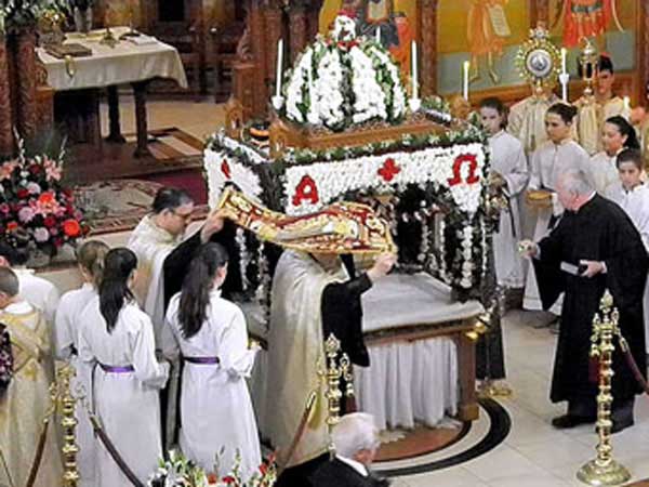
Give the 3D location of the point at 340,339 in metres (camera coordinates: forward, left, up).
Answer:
(11.49, -0.10, -0.59)

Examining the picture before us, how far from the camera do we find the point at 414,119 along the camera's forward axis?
40.2 ft

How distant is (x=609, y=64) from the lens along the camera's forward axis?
15.9 meters

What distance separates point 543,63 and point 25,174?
4732 millimetres

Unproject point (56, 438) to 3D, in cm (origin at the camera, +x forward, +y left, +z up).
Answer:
(1135, 163, -119)

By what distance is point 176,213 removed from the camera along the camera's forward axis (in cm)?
1165

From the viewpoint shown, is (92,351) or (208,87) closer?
(92,351)

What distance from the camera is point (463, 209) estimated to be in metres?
12.3

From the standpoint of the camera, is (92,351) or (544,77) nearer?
(92,351)

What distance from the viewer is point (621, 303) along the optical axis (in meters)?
12.4

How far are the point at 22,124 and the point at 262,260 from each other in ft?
10.4

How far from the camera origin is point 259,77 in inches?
651

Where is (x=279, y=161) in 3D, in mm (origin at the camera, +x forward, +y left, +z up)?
(11711, 283, 514)

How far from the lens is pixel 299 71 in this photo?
1189 cm

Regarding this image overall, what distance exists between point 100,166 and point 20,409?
752cm

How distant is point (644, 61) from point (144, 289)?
27.7ft

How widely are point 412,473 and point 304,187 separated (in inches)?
77.8

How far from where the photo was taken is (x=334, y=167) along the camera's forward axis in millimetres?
11828

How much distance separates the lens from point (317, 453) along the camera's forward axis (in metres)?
11.7

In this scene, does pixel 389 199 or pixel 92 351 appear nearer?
pixel 92 351

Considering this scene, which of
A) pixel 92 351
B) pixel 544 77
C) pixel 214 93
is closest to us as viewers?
pixel 92 351

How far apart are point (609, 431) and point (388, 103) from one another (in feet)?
8.28

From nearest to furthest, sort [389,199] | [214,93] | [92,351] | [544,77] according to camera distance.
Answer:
[92,351], [389,199], [544,77], [214,93]
